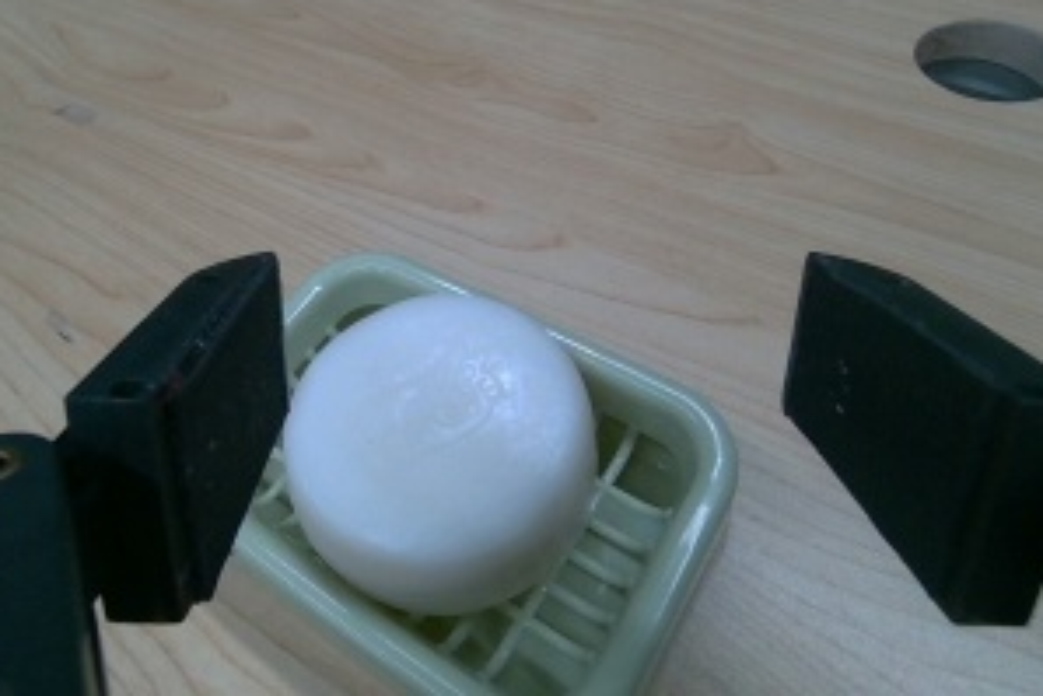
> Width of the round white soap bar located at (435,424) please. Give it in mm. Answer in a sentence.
Width-wise, the round white soap bar located at (435,424) comes in at 62 mm.
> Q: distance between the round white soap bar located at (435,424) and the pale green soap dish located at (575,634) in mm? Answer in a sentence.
Measured in 3D, the distance from the round white soap bar located at (435,424) to the pale green soap dish located at (575,634) is 52 mm.
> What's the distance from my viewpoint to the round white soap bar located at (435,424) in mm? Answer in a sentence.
The distance between the camera and the round white soap bar located at (435,424) comes out to 154 mm.
